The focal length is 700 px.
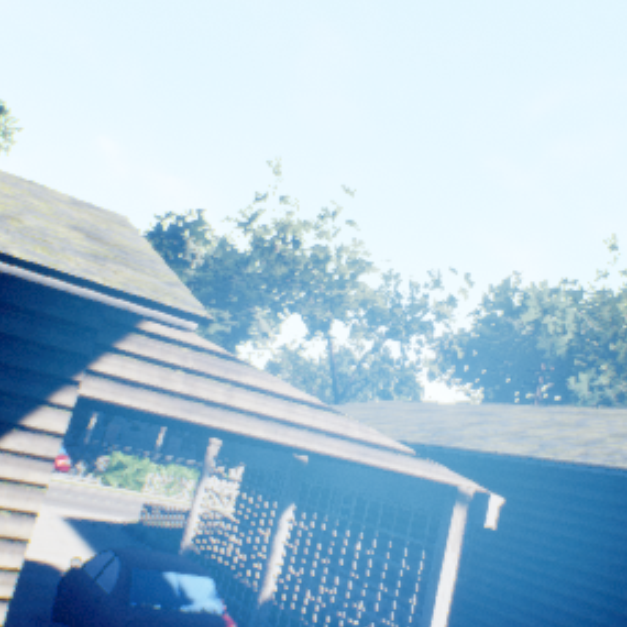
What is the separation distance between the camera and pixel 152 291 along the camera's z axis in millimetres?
6018

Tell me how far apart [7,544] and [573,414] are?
46.2ft

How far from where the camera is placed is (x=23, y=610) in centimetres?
1331

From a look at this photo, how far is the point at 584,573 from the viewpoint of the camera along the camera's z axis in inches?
436

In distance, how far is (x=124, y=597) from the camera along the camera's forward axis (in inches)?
408

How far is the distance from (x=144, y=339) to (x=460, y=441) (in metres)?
8.56

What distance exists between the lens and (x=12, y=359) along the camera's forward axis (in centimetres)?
644

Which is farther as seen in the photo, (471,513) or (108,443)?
(108,443)

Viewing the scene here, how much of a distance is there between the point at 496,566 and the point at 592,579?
2354 millimetres

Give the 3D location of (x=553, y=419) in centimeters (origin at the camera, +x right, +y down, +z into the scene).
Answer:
(586, 260, 1638)

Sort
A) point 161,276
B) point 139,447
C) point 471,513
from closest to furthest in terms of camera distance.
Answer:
point 161,276 → point 471,513 → point 139,447

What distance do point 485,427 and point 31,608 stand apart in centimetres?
965

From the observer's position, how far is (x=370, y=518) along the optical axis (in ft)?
56.7

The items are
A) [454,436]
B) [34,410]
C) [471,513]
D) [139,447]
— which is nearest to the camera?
[34,410]

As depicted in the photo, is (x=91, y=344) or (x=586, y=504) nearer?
(x=91, y=344)

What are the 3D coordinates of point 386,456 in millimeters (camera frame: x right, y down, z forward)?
(866, 1639, 7912)

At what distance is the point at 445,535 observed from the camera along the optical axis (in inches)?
331

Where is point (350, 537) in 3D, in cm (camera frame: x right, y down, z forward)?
(105, 574, 1782)

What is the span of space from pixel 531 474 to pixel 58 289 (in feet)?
32.9

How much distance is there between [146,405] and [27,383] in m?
1.02

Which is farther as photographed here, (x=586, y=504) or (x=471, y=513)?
(x=586, y=504)

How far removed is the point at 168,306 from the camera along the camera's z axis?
5696mm

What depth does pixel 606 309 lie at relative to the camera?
5970cm
